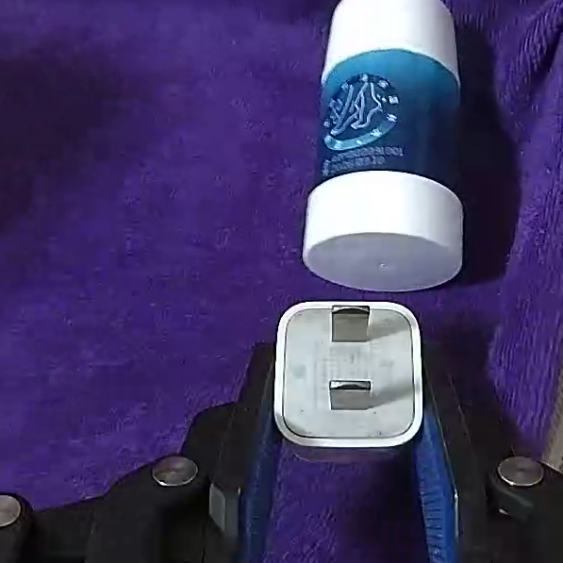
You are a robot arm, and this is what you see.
Operator: Right or left: which way would the towel at pixel x=24, y=262 need to move to be horizontally centred in the frame?
Robot: Right.
Operator: To get the towel at pixel x=24, y=262 over to the white plug, would it have to go right or left in the image?
Robot: Right.
Operator: To be at the white plug, must the towel at pixel x=24, y=262 go farther from the camera or closer to it?
Robot: Closer.
